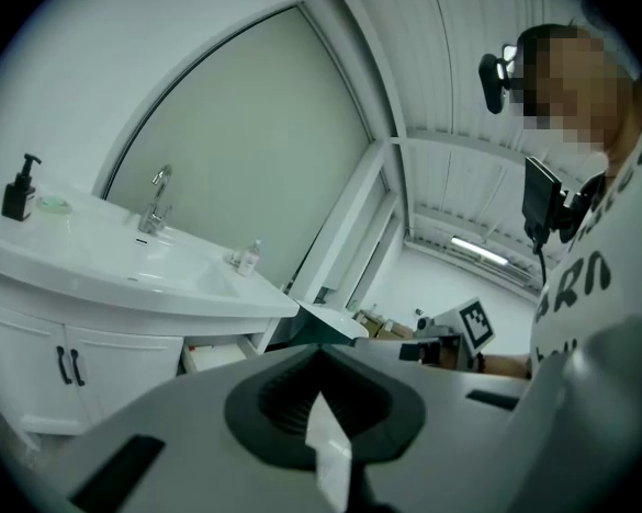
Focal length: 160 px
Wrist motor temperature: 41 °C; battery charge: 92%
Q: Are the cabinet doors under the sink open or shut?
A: The two white cabinet doors are shut.
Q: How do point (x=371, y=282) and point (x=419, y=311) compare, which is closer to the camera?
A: Point (x=371, y=282).
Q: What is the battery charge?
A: The battery charge is 92%.
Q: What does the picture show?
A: A person wearing a head-mounted device next to a white bathroom-style sink, seen from a gripper's camera.
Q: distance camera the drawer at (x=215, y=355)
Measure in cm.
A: Around 46 cm.
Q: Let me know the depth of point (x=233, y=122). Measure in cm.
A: Around 69 cm.
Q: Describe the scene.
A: A wide-angle view shows a white sink vanity with a chrome faucet, a dark soap dispenser and a large mirror above it. On the right, a person with a blurred face wears a head-mounted device and a white shirt with dark lettering, near a gripper-like device bearing a black-and-white square marker. The room has white walls and a ribbed white ceiling with a lit tube light.
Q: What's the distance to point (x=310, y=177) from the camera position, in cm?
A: Around 126 cm.
